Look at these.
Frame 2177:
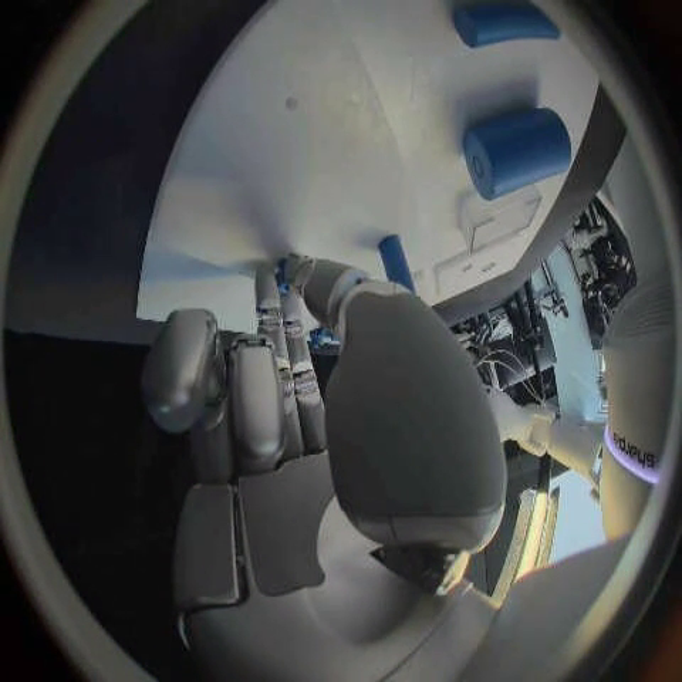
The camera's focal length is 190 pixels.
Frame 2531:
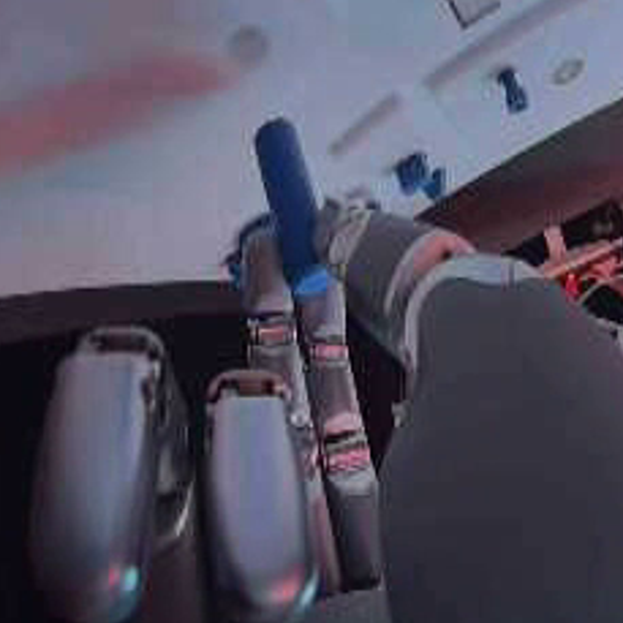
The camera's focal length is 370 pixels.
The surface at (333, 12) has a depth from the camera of five inches.
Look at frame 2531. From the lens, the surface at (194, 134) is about seven inches away.
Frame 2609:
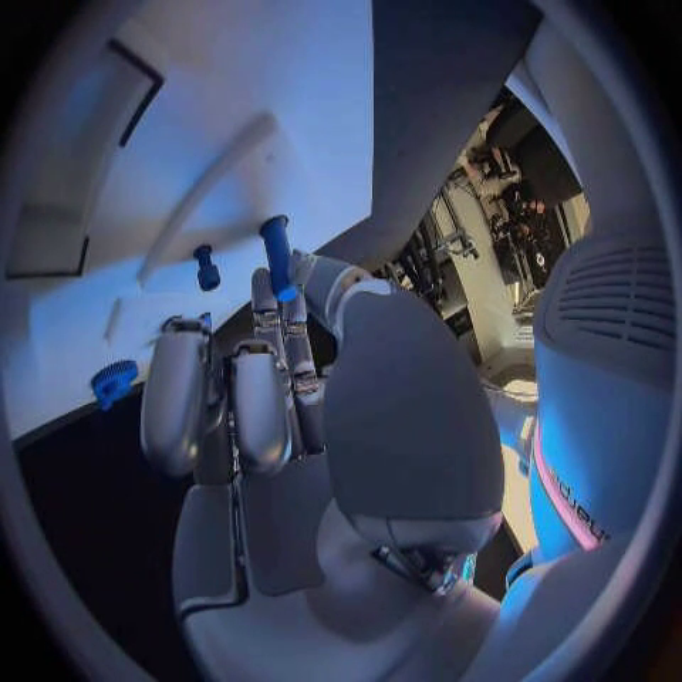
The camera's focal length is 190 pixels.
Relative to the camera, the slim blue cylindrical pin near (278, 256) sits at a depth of five inches.
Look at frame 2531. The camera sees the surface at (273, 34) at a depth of five inches.
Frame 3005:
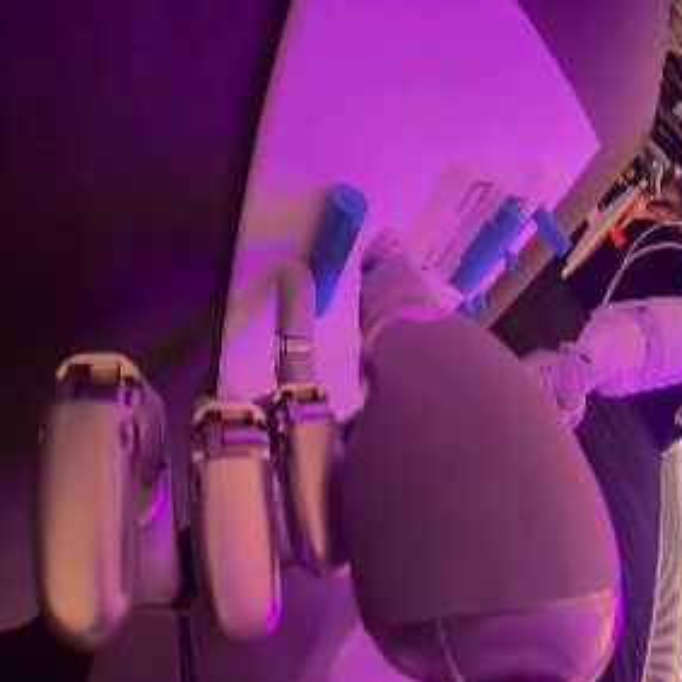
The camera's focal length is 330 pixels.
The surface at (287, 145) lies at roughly four inches from the camera.
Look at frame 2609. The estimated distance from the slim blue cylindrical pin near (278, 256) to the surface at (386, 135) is four inches.
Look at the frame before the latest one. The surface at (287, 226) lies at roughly five inches from the camera.
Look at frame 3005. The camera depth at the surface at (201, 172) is three inches.
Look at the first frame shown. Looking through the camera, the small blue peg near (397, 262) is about five inches away.
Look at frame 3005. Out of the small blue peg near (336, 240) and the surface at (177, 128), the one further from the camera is the small blue peg near (336, 240).
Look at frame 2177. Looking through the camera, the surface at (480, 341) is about forty-eight inches away.
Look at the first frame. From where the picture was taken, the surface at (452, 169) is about three inches away.
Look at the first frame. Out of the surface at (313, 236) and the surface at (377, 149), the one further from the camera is the surface at (313, 236).
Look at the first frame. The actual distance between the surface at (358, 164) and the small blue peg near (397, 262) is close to two inches.
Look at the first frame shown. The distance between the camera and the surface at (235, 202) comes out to three inches.
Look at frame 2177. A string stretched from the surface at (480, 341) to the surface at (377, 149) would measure sixty-three inches.
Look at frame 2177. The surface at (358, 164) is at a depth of three inches.
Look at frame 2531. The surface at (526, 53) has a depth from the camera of six inches.
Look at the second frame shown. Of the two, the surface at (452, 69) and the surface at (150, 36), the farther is the surface at (452, 69).
